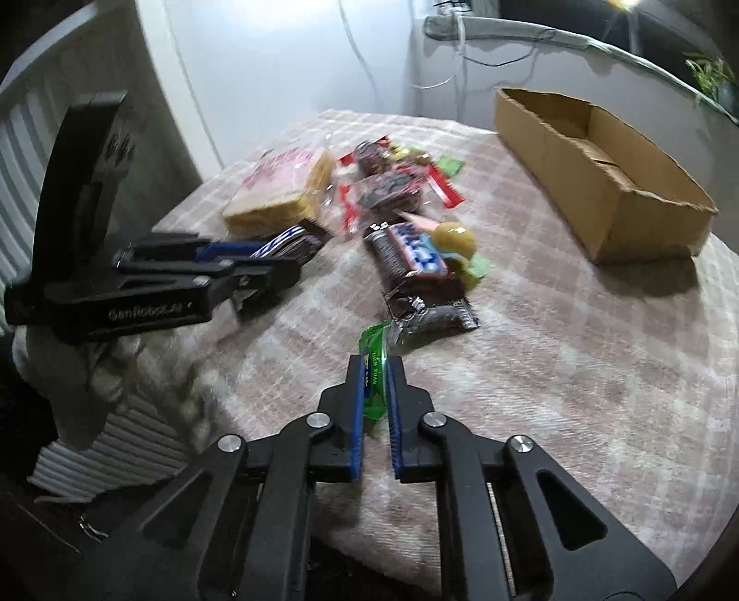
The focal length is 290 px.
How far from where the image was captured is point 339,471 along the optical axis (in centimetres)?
6.1

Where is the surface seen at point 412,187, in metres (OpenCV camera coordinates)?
(0.029, -0.074, 0.191)

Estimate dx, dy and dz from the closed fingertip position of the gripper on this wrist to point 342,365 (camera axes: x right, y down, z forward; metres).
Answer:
(-0.016, 0.001, 0.010)

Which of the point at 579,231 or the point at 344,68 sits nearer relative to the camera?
the point at 579,231

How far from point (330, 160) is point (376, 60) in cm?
48.6

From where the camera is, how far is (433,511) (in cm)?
8.8

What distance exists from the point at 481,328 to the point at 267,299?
0.129 metres

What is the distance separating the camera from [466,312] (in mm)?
144

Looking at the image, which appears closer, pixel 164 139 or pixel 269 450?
pixel 269 450

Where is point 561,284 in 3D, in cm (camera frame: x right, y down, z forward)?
(12.0, -0.5, 15.1)

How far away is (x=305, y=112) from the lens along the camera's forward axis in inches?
17.32

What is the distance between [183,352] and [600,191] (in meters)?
0.290

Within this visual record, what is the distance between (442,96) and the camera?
2.119 feet

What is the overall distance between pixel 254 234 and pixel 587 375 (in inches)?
9.65

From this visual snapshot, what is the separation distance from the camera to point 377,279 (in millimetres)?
172

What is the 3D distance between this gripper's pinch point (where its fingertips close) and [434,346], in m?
0.033

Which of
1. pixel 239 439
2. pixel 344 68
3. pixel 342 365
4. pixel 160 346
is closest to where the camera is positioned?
pixel 239 439

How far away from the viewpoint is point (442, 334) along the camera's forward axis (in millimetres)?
142

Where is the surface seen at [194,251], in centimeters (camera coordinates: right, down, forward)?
(-11.6, -2.7, 15.9)

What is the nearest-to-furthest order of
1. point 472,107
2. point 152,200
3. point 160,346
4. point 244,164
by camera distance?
point 160,346
point 244,164
point 152,200
point 472,107

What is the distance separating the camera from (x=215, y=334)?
16.2cm

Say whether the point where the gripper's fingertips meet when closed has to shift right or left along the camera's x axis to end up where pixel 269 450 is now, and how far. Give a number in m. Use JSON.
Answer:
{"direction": "left", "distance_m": 0.029}

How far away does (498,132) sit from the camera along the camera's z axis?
0.294m

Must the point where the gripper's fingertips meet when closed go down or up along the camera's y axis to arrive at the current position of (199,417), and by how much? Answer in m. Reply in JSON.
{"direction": "down", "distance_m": 0.034}

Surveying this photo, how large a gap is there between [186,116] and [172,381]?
35.1 centimetres

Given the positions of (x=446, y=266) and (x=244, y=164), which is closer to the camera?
(x=446, y=266)

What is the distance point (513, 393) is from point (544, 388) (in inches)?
0.68
